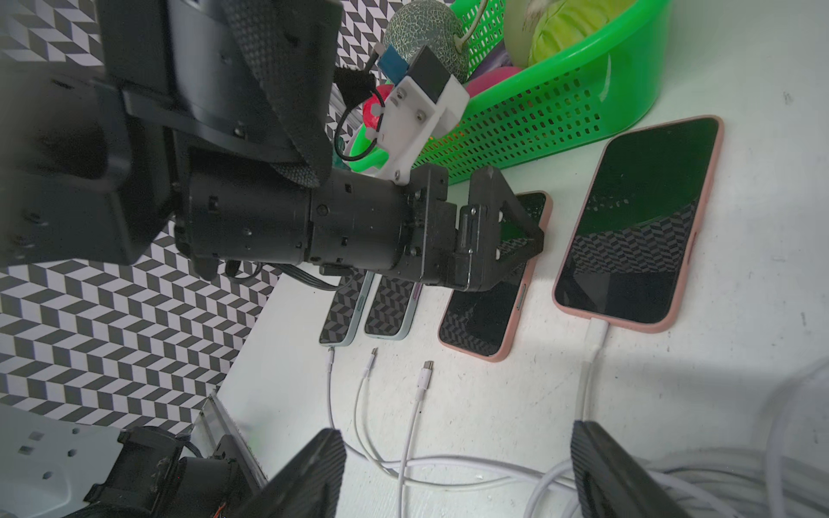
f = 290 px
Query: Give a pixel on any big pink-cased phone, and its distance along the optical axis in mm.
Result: (637, 224), 190 millimeters
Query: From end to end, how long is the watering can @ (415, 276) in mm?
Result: I don't see a watering can.
